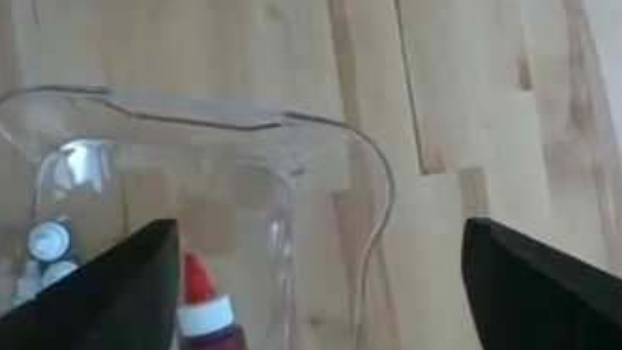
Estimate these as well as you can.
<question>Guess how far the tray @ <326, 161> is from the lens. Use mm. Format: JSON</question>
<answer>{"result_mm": 360}</answer>
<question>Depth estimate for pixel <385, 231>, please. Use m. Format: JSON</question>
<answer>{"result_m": 0.369}</answer>
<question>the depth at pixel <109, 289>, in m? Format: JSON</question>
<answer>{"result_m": 0.076}</answer>
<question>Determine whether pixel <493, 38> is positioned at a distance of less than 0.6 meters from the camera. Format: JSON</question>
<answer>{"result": true}</answer>
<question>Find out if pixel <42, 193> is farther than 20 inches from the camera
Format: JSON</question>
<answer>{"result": false}</answer>
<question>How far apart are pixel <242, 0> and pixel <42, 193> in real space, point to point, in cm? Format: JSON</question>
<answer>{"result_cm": 15.4}</answer>
